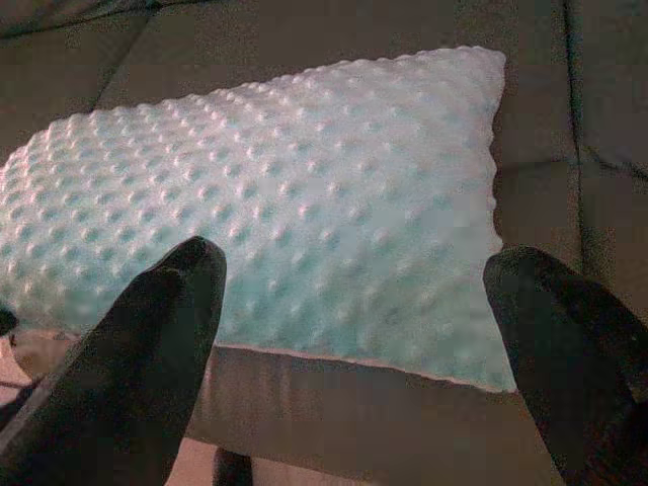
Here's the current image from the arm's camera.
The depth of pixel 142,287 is 0.073m.
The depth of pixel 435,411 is 0.262m.
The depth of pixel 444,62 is 0.260m.
